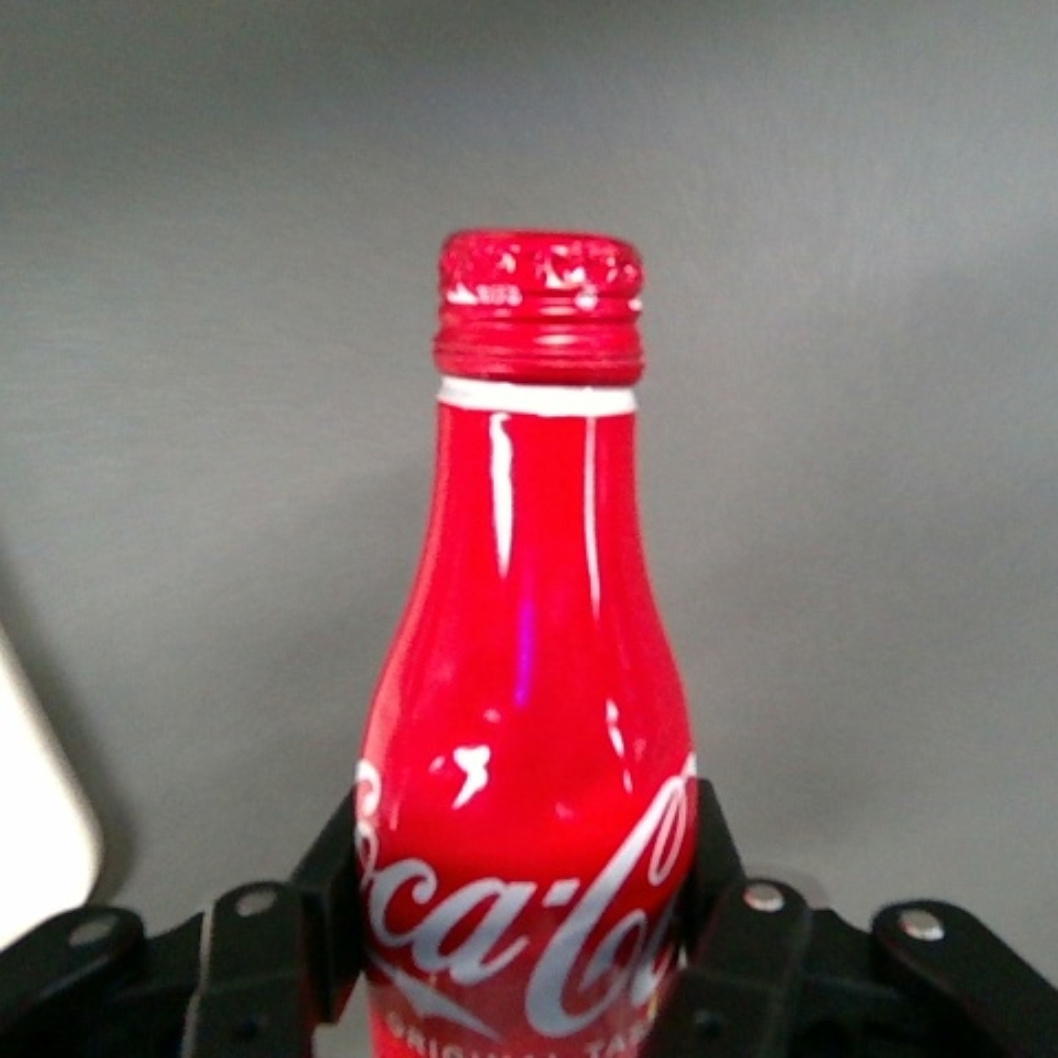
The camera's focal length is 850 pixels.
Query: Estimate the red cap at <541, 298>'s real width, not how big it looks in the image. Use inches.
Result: That'd be about 0.7 inches.
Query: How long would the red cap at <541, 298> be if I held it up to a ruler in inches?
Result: Around 1.0 inches long.
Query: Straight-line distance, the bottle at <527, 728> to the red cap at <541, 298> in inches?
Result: Around 2.1 inches.
